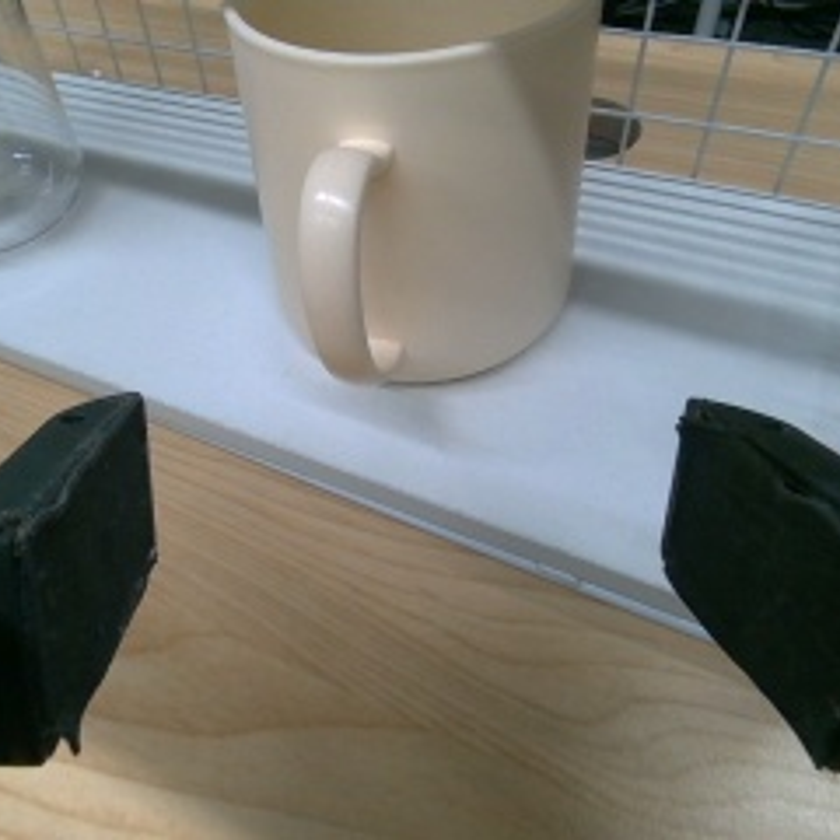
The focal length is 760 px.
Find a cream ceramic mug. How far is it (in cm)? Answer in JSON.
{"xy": [414, 96], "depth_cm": 14.3}
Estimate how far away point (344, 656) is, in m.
0.178
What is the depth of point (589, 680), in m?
0.169
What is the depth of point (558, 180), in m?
0.171
